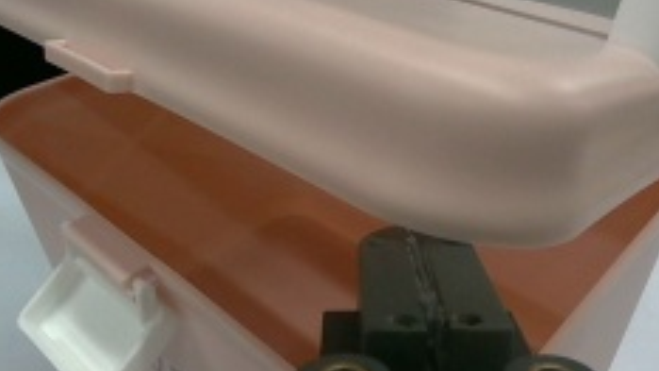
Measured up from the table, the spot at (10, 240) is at 0.0 cm.
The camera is 23.5 cm above the table.
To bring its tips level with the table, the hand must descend 15.7 cm.
